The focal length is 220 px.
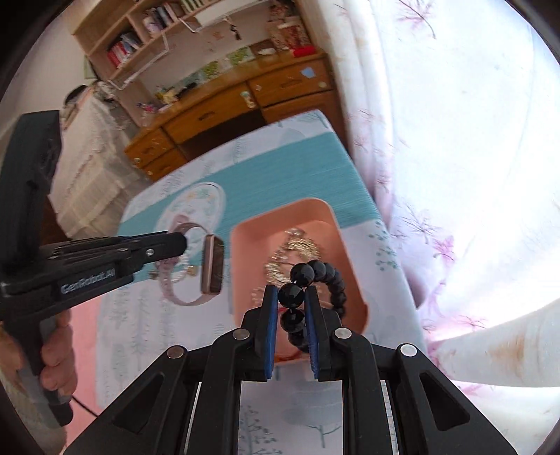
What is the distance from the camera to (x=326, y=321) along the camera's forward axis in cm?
9.2

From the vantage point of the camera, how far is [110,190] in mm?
1016

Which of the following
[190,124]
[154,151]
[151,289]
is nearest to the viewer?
[151,289]

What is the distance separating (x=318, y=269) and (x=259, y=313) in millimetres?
59

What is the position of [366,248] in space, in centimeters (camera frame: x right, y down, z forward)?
(9.6, 0.9, 25.3)

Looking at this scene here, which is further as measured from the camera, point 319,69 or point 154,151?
point 154,151

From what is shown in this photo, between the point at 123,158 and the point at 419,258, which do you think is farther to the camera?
the point at 123,158

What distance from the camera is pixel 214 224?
1.203 feet

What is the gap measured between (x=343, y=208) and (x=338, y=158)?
114 mm

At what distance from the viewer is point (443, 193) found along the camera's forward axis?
262mm

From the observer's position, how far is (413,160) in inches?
10.93

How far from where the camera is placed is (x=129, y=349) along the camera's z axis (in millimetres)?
294

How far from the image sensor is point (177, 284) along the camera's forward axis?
328 mm

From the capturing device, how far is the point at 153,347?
280mm

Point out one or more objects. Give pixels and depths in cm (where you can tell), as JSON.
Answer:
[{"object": "black bead bracelet", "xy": [327, 276]}, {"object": "tray", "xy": [241, 252], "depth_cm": 27.0}, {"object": "watch", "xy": [211, 267]}]

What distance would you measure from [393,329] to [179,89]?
66.13 inches

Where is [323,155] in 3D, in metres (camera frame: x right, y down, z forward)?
(0.063, -0.155, 0.365)

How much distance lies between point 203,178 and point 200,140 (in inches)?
26.84
